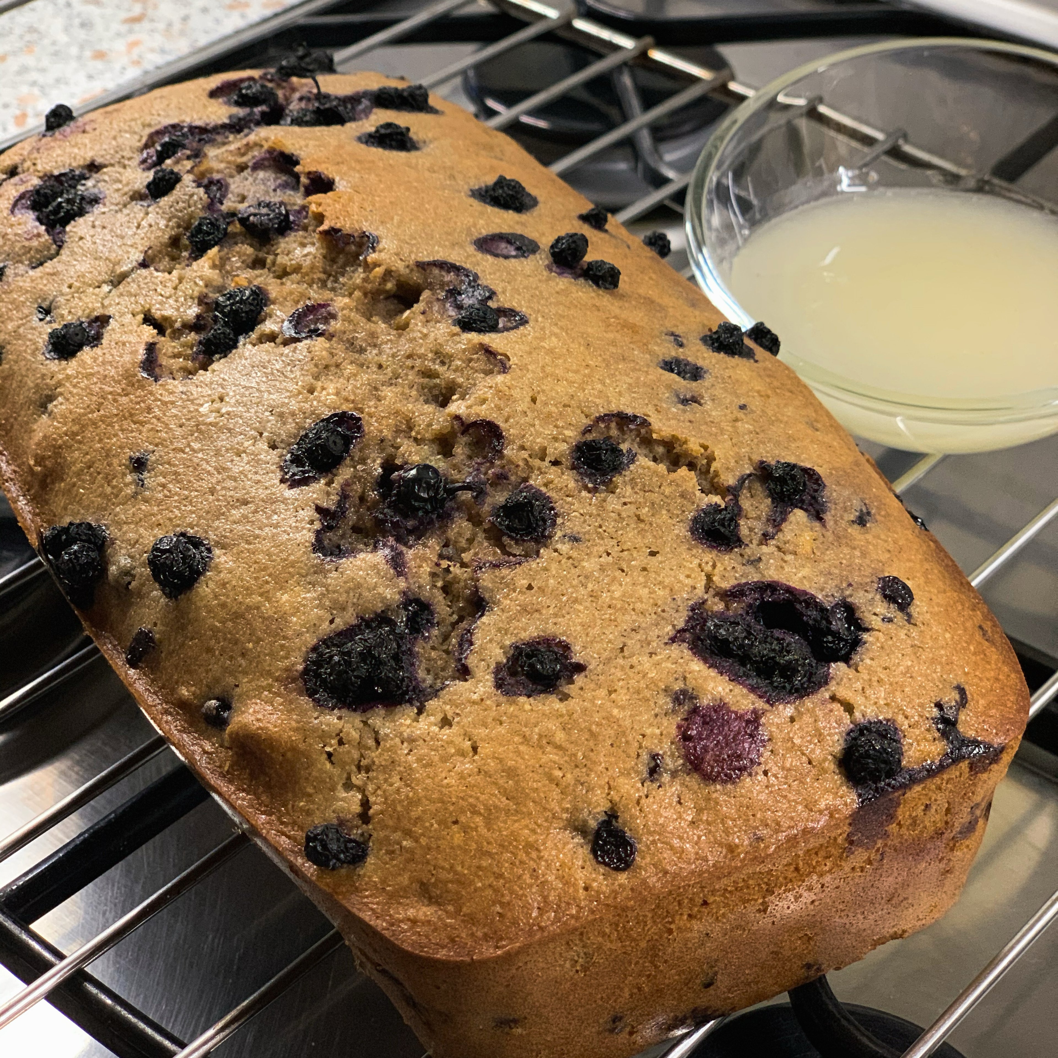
From end to end, how long is the gas burner at (597, 116)? Measure in mm.
Answer: ~79 mm
Please check if the burst blueberry at (179, 562)'s width goes beyond 24 mm. (Y/N)
Answer: N
Which is nearest the camera out of the burst blueberry at (179, 562) and the gas burner at (597, 116)?
Answer: the burst blueberry
